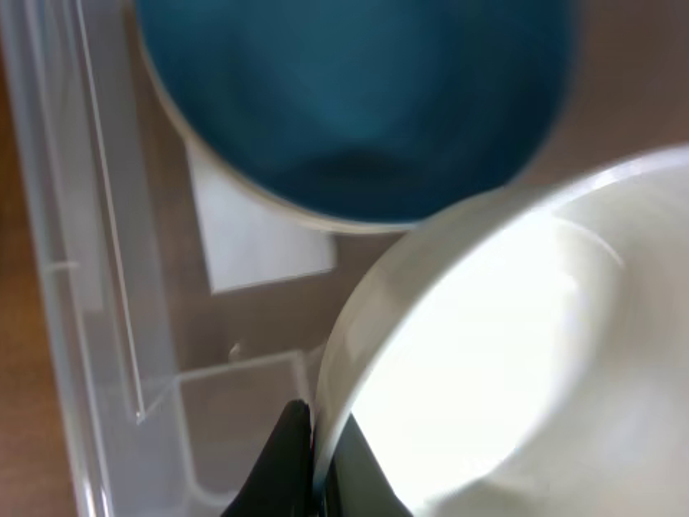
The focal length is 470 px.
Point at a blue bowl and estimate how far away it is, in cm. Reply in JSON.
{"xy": [372, 105], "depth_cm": 26.1}
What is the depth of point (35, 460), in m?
0.238
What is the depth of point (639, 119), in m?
0.336
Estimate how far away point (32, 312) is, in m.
0.239
